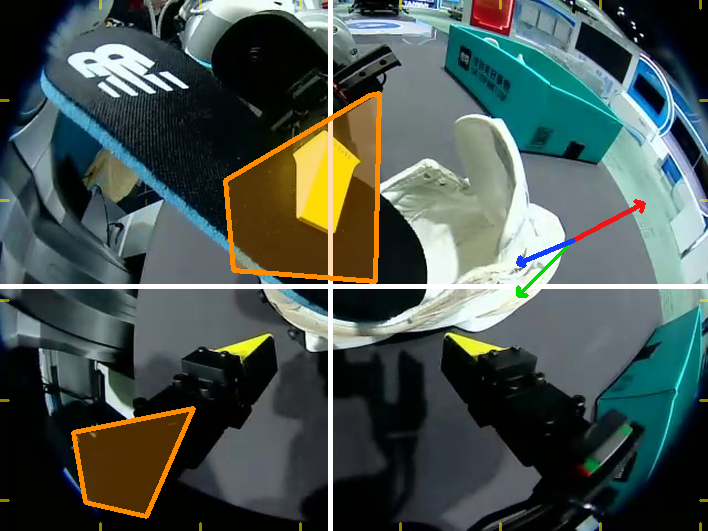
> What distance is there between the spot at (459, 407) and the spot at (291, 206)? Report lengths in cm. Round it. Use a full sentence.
A straight line from the spot at (459, 407) to the spot at (291, 206) would be 21 centimetres long.
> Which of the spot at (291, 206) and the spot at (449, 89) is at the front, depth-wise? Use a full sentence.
The spot at (291, 206) and the spot at (449, 89) differ in depth, and the closer of them is the spot at (291, 206).
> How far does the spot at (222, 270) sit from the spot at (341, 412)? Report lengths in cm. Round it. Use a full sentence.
Measured in 3D, the distance from the spot at (341, 412) to the spot at (222, 270) is 20 centimetres.
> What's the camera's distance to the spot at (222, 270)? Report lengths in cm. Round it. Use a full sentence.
Seen from the camera, the spot at (222, 270) lies at a depth of 24 centimetres.
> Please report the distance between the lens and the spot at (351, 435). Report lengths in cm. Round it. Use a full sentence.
Seen from the camera, the spot at (351, 435) lies at a depth of 16 centimetres.
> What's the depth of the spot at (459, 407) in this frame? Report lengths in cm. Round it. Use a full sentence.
The distance from the camera to the spot at (459, 407) is 17 centimetres.
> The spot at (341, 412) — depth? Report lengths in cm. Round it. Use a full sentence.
Relative to the camera, the spot at (341, 412) sits at a depth of 17 centimetres.
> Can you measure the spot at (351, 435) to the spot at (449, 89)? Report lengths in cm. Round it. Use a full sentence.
Taking depth into account, the spot at (351, 435) and the spot at (449, 89) are 59 centimetres apart.
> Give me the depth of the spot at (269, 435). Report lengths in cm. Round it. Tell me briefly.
The depth at the spot at (269, 435) is 16 centimetres.
